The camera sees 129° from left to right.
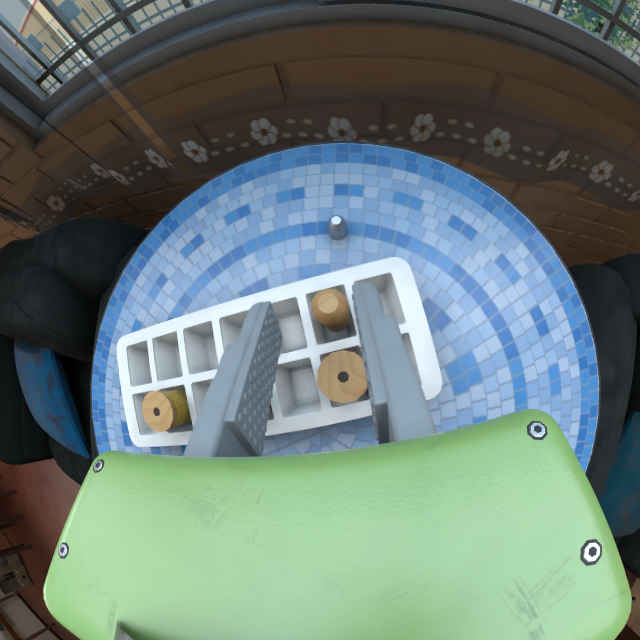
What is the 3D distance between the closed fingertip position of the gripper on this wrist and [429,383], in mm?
100

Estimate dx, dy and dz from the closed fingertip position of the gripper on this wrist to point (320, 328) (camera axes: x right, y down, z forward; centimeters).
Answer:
(0.3, 1.7, 7.6)

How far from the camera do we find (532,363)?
0.198m

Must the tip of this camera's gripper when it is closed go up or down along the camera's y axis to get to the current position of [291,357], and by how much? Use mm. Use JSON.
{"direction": "down", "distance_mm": 36}

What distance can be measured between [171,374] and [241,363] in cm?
17.6

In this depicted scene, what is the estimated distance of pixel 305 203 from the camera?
0.252 metres

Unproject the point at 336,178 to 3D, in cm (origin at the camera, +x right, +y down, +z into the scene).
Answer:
(1.6, -13.7, 25.2)

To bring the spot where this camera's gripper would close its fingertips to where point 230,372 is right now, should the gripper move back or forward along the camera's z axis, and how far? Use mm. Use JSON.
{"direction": "back", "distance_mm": 55}

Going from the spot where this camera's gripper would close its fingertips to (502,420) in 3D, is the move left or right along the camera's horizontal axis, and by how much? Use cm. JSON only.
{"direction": "right", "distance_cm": 3.6}

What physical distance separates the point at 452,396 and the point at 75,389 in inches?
33.54

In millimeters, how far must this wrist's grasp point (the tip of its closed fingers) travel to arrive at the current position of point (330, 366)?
45

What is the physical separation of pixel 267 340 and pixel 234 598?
96 mm

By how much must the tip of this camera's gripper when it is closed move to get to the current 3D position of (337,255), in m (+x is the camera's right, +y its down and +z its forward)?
(0.017, -0.045, 0.092)

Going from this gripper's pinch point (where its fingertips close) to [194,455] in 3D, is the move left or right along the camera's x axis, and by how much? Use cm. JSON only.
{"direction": "left", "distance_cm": 3.0}

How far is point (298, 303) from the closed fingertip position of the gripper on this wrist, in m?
0.059

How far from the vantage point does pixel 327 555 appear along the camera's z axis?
0.099 feet

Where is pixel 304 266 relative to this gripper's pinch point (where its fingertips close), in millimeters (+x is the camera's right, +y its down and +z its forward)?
(-11, -36, 95)

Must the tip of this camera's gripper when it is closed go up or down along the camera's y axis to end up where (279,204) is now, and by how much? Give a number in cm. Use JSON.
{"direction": "up", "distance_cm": 10.1}

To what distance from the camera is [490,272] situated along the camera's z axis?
0.217m

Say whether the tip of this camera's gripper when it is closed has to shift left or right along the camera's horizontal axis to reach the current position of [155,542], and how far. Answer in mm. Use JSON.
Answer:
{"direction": "left", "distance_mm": 26}
